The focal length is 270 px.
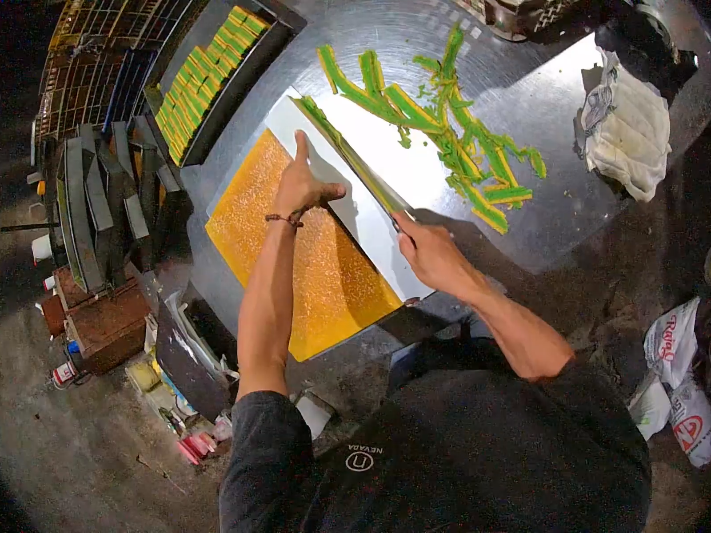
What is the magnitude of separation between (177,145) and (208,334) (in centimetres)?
65.0

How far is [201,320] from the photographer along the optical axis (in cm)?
84.7

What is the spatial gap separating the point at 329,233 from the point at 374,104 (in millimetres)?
246

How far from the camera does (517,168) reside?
35.1 centimetres

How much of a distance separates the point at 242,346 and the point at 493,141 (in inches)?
18.20

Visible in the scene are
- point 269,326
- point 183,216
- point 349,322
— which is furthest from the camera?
point 183,216

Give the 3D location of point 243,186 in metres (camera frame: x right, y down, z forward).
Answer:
(-0.245, -0.173, 0.543)

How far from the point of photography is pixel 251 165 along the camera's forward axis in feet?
1.689

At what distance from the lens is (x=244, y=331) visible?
319 mm

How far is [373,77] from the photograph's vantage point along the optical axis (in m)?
0.386

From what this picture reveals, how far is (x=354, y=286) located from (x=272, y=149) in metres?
0.314

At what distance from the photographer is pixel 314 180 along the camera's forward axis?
38.9cm

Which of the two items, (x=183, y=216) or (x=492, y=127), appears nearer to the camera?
(x=492, y=127)

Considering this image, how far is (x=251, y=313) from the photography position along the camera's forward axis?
0.323 m

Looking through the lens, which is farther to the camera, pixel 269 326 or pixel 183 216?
pixel 183 216

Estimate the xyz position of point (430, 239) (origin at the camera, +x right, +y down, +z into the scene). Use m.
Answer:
(0.097, -0.035, 0.343)

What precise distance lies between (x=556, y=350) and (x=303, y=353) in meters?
0.534

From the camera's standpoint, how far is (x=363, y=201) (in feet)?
1.410

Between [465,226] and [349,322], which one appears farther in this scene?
[349,322]

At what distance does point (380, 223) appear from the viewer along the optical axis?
42.7 cm

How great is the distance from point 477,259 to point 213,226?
0.599m

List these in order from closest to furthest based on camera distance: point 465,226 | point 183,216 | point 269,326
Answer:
point 269,326, point 465,226, point 183,216

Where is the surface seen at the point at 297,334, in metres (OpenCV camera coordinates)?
(-0.136, 0.158, 0.610)
